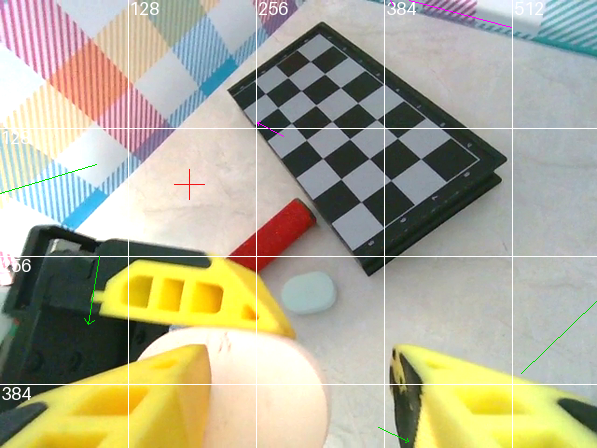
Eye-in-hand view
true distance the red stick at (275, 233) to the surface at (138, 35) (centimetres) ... 40
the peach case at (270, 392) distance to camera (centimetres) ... 10
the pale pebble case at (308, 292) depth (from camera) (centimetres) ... 39
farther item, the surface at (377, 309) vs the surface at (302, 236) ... surface at (302, 236)
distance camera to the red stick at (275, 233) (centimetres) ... 43
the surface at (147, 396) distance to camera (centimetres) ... 7
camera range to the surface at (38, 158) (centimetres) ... 56
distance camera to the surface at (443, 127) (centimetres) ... 40
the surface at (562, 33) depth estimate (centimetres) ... 45
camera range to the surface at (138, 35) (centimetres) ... 57
